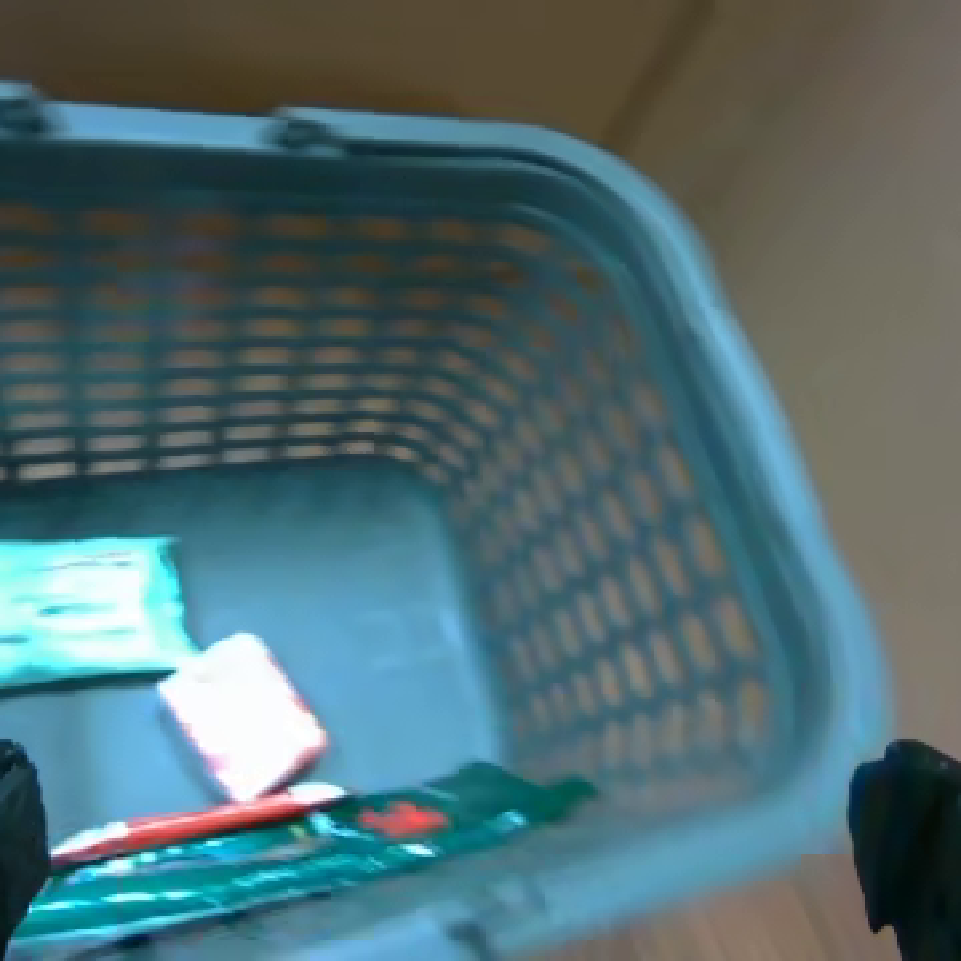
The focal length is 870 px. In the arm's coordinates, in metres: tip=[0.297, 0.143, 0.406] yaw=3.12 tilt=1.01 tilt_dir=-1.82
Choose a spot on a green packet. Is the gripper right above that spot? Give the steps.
Green packet: at (46, 615)
Where the gripper would land: (207, 912)
Gap right in the image ≈ -0.089 m
Gap up in the image ≈ 0.135 m
Image right, in the arm's axes = (cos(yaw), sin(yaw)) = (cos(3.12), sin(3.12)) = (-1.000, 0.022)
Image up, in the arm's axes = (-sin(yaw), cos(yaw)) = (-0.022, -1.000)
Move = gap right × image right + gap up × image up = -0.089 × (-1.000, 0.022) + 0.135 × (-0.022, -1.000) = (0.086, -0.137) m
New position = tip + move = (0.297, 0.143) + (0.086, -0.137) = (0.383, 0.006) m
Distance to move = √(0.086² + (-0.137)²) = 0.162 m
Lined up (within 0.02 m)? 0.162 ≥ 0.02, so no
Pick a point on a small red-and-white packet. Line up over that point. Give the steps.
Small red-and-white packet: at (241, 716)
Where the gripper would land: (207, 912)
Gap right in the image ≈ 0.013 m
Gap up in the image ≈ 0.095 m
Image right, in the arm's axes = (cos(yaw), sin(yaw)) = (cos(3.12), sin(3.12)) = (-1.000, 0.022)
Image up, in the arm's axes = (-sin(yaw), cos(yaw)) = (-0.022, -1.000)
Move = gap right × image right + gap up × image up = 0.013 × (-1.000, 0.022) + 0.095 × (-0.022, -1.000) = (-0.015, -0.095) m
New position = tip + move = (0.297, 0.143) + (-0.015, -0.095) = (0.282, 0.048) m
Distance to move = √((-0.015)² + (-0.095)²) = 0.096 m
Already lined up (within 0.02 m)? 0.096 ≥ 0.02, so no
